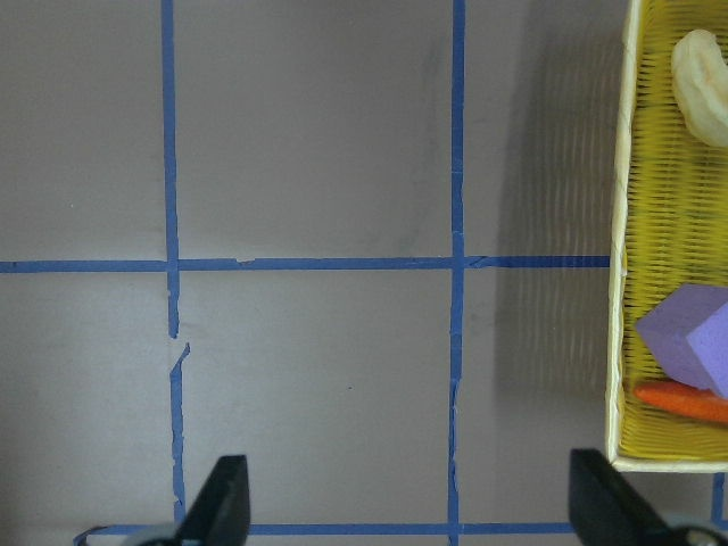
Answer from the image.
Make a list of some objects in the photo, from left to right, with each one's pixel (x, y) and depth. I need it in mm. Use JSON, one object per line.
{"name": "yellow woven basket", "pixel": [670, 218], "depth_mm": 435}
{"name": "orange carrot", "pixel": [676, 397], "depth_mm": 418}
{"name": "purple block", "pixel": [687, 333], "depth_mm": 375}
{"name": "peeled banana", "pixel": [700, 71], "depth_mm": 389}

